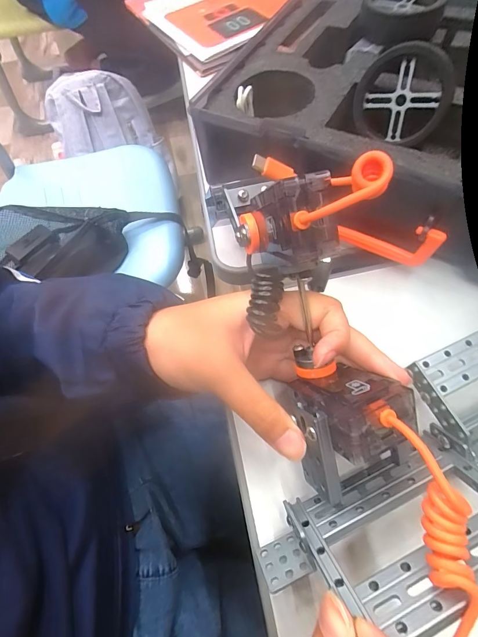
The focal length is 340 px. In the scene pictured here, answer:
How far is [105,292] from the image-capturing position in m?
0.23

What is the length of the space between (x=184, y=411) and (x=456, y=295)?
28.6 centimetres

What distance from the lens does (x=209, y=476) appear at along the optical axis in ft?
1.20

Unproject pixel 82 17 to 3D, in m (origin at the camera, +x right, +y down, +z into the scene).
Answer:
(-0.483, -0.931, 1.047)

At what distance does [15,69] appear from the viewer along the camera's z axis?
1460mm

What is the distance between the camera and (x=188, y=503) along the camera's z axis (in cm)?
35.4

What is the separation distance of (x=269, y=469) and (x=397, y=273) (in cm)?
18.0

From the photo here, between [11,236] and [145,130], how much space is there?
22.95 inches

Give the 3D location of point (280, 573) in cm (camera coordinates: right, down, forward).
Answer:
(2.1, 13.0, 17.3)

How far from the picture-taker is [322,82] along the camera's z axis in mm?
273

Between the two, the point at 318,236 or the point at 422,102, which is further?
the point at 422,102

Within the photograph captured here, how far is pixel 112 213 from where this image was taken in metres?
0.60

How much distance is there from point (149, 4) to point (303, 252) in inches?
20.62

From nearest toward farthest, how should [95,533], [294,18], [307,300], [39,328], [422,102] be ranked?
1. [307,300]
2. [39,328]
3. [422,102]
4. [95,533]
5. [294,18]

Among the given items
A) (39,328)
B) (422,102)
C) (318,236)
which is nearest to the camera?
(318,236)

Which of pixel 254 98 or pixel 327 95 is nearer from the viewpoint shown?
pixel 327 95

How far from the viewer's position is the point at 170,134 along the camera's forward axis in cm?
125.9

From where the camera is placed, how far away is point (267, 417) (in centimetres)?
17.2

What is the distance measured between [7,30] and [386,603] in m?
1.61

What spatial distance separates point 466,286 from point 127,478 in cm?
34.5

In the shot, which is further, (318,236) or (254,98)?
(254,98)

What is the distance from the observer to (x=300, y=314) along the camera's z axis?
0.19 meters

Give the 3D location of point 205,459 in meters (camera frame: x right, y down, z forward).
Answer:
(-0.037, 0.155, 0.372)
